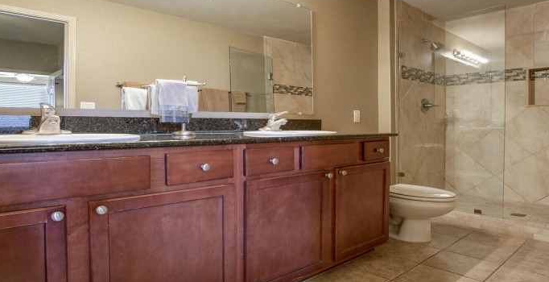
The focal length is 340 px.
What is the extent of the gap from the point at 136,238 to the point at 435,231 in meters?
2.50

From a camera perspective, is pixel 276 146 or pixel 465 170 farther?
pixel 465 170

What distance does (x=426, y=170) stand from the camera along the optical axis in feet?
11.4

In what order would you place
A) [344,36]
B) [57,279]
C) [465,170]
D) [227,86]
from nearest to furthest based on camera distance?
1. [57,279]
2. [227,86]
3. [344,36]
4. [465,170]

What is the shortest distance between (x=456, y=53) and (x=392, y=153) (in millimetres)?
1211

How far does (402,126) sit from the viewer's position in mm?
3251

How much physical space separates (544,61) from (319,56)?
2446 millimetres

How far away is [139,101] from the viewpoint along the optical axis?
5.57ft

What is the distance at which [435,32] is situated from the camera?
340cm

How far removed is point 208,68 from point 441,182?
2.74 m

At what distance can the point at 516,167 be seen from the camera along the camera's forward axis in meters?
3.65

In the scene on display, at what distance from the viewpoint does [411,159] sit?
336cm

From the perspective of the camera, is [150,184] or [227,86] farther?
[227,86]

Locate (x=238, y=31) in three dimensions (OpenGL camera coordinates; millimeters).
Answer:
(-225, 679, -2113)

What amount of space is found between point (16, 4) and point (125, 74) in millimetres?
504

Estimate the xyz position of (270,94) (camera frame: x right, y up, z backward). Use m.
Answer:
(-0.03, 0.31, -2.30)

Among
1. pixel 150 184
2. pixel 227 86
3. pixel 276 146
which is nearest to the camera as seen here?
pixel 150 184

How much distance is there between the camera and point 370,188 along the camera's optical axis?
2120mm

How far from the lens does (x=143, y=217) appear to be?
1.14 metres

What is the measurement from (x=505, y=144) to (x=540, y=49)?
0.99 metres

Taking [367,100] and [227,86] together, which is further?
[367,100]

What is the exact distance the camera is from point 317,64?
2.62 metres

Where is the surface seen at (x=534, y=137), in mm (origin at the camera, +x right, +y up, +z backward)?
(2597, 39, -3546)
